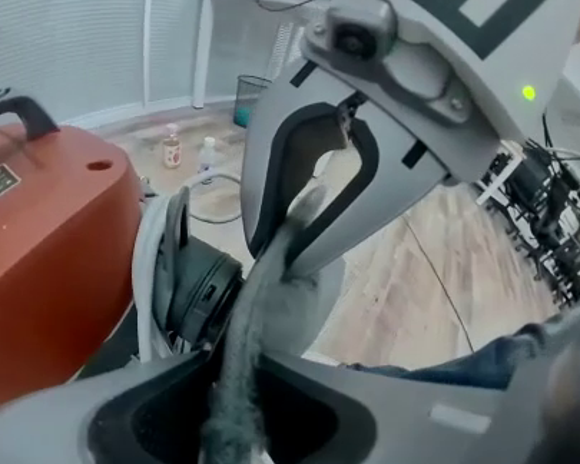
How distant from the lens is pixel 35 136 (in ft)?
0.20

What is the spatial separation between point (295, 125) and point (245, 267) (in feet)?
1.62

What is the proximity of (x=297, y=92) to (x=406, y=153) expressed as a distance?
73mm

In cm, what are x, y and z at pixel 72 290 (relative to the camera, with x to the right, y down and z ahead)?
(-10.0, 2.7, 6.5)

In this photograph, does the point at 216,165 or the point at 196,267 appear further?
the point at 216,165

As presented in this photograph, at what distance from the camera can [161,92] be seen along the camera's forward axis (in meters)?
1.00

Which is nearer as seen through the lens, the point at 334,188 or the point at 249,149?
the point at 249,149

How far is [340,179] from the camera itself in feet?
3.76

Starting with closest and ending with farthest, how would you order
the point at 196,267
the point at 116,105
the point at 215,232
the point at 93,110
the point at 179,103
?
1. the point at 196,267
2. the point at 215,232
3. the point at 93,110
4. the point at 116,105
5. the point at 179,103

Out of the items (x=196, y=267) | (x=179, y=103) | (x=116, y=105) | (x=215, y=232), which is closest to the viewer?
(x=196, y=267)

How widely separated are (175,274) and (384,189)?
12.9 cm

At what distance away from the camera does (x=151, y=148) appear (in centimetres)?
78.7

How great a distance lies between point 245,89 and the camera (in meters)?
1.08

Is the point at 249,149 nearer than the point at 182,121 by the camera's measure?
Yes

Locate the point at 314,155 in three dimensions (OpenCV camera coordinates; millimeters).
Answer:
(19, -55, 157)

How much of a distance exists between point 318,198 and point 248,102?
123.2 cm

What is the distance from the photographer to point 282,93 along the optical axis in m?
0.12

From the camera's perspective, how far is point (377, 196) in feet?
0.41

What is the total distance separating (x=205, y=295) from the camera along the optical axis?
0.11 metres

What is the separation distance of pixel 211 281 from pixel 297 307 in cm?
5.4

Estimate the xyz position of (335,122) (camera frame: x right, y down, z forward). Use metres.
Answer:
(0.031, -0.067, 0.132)

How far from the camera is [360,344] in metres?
0.56

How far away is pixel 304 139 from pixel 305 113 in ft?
0.06
